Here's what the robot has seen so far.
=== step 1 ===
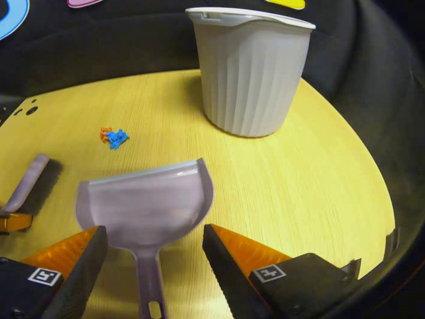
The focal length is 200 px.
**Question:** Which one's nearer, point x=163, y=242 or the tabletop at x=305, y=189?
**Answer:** Point x=163, y=242 is the nearer one.

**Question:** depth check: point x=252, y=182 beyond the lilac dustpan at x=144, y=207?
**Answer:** yes

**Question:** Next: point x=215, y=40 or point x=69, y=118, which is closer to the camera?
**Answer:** Point x=215, y=40, it seems.

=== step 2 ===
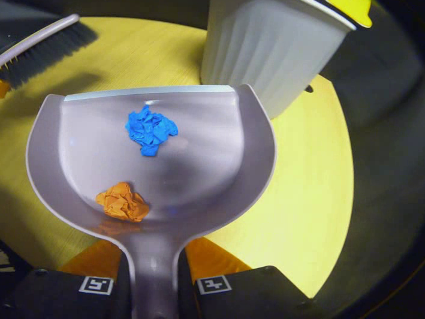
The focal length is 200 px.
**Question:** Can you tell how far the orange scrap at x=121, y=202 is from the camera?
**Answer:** I'd estimate 13.3 cm.

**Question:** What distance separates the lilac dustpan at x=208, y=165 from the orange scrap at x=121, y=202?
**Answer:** It's about 7.9 cm.

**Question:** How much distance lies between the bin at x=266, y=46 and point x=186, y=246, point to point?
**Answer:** Approximately 23.4 cm.

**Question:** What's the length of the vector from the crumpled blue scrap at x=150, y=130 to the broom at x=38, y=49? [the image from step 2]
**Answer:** Best guess: 16.1 cm.

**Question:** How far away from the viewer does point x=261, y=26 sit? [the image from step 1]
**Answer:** Approximately 18.0 cm.

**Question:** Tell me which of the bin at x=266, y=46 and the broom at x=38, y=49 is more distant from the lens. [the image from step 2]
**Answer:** Looks like the bin.

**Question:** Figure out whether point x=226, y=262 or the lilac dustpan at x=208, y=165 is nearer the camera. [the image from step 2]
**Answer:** Should be point x=226, y=262.

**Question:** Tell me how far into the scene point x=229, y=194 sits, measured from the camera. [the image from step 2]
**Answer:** The camera is 15.0 cm from point x=229, y=194.

